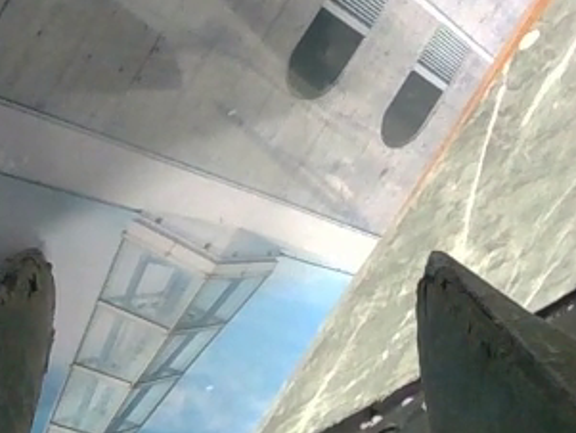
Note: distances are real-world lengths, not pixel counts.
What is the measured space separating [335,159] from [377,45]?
0.028m

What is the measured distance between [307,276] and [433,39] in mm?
65

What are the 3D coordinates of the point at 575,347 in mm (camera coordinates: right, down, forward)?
(35, 16, 102)

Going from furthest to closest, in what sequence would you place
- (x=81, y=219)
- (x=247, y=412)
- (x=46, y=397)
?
1. (x=247, y=412)
2. (x=46, y=397)
3. (x=81, y=219)

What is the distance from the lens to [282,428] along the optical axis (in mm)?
258

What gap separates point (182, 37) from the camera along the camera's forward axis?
142 mm

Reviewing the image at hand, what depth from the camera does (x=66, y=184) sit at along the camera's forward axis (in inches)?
5.65

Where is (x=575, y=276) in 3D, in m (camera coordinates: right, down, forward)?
(0.121, 0.025, 0.355)

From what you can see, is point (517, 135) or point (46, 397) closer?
point (46, 397)

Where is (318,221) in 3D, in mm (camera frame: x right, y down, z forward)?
(7, 1, 198)

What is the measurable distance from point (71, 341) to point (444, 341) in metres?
0.078

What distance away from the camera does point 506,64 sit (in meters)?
0.225

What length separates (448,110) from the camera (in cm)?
20.7

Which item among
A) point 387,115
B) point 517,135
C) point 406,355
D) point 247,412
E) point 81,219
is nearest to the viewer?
point 81,219

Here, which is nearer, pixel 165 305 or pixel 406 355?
pixel 165 305

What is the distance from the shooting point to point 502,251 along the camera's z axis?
29.3 centimetres

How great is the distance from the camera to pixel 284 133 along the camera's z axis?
6.81 inches

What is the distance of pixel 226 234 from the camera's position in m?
0.179

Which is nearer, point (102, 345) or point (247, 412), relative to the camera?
point (102, 345)

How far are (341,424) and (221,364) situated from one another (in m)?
0.093

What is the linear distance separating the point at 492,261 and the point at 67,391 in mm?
167

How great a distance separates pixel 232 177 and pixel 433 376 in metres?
0.060

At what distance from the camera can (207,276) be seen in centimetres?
18.2
